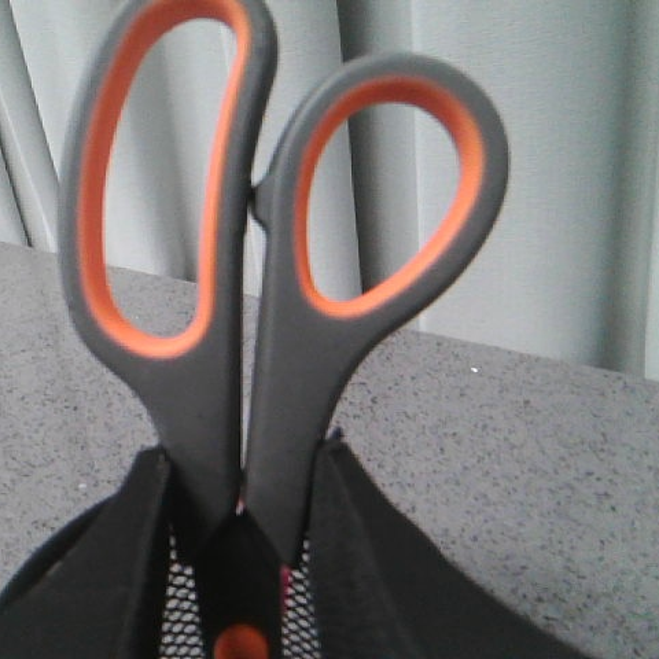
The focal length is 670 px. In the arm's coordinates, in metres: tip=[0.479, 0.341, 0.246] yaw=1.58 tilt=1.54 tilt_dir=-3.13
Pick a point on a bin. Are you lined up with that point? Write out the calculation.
Bin: pixel (298, 622)
Going straight down, the gripper lands at: (249, 498)
Offset right in the image: about 0.005 m
Offset up in the image: about 0.008 m (measured in the arm's xy plane; from this camera angle, the point appears below the landing spot)
Image right, in the arm's axes = (cos(yaw), sin(yaw)) = (cos(1.58), sin(1.58)) = (-0.009, 1.000)
Image up, in the arm's axes = (-sin(yaw), cos(yaw)) = (-1.000, -0.009)
Move = offset right * image right + offset up * image up = 0.005 * (-0.009, 1.000) + 0.008 * (-1.000, -0.009) = (-0.008, 0.005) m
Goal = tip + move = (0.479, 0.341) + (-0.008, 0.005) = (0.471, 0.346) m
Length of the move = sqrt((-0.008)^2 + 0.005^2) = 0.009 m
Lined up (within 0.02 m)? 0.009 < 0.02, so yes
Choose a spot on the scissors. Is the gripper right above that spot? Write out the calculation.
Scissors: pixel (282, 323)
Going straight down, the gripper lands at: (249, 498)
Offset right in the image: about 0.010 m
Offset up in the image: about 0.012 m
Image right, in the arm's axes = (cos(yaw), sin(yaw)) = (cos(1.58), sin(1.58)) = (-0.009, 1.000)
Image up, in the arm's axes = (-sin(yaw), cos(yaw)) = (-1.000, -0.009)
Move = offset right * image right + offset up * image up = 0.010 * (-0.009, 1.000) + 0.012 * (-1.000, -0.009) = (-0.012, 0.010) m
Goal = tip + move = (0.479, 0.341) + (-0.012, 0.010) = (0.467, 0.351) m
Length of the move = sqrt((-0.012)^2 + 0.010^2) = 0.016 m
Lined up (within 0.02 m)? 0.016 < 0.02, so yes
